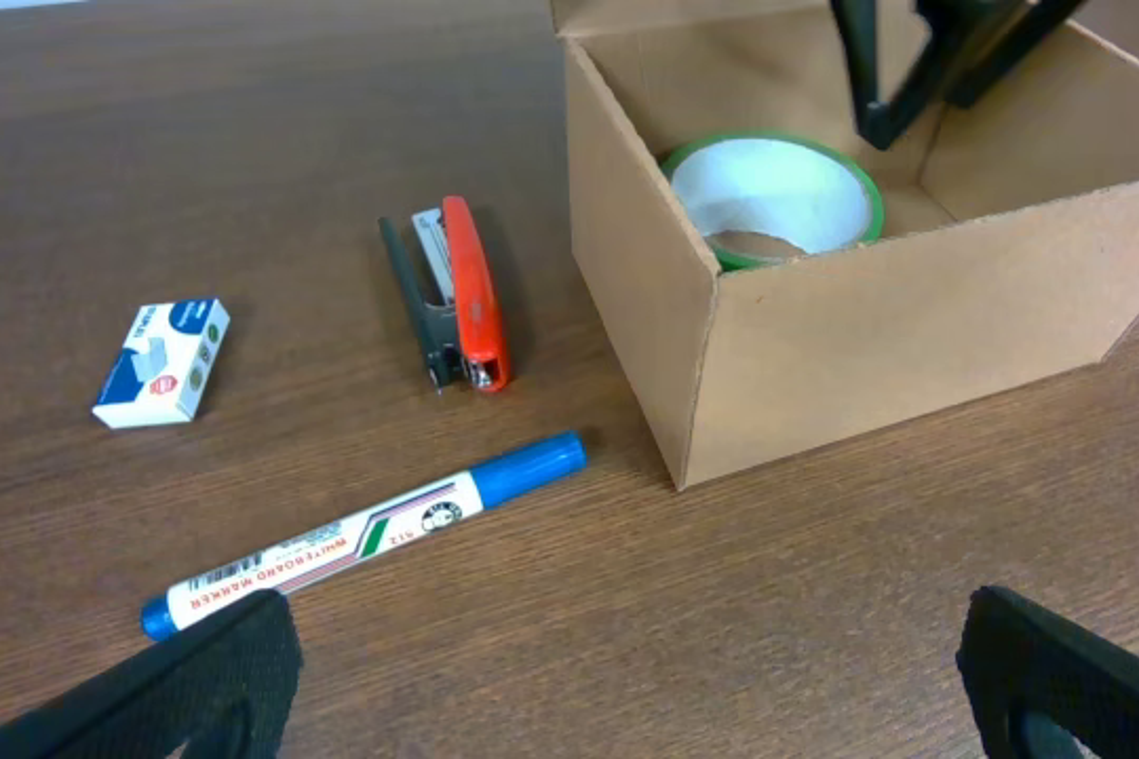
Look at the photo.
[request] Would a gripper nudging the green tape roll straight to the image's vertical midline push it right or left?
[reply] left
[request] To reach the box near (169, 348) from the image centre, should the gripper move away from or towards the image's right edge?
[reply] away from
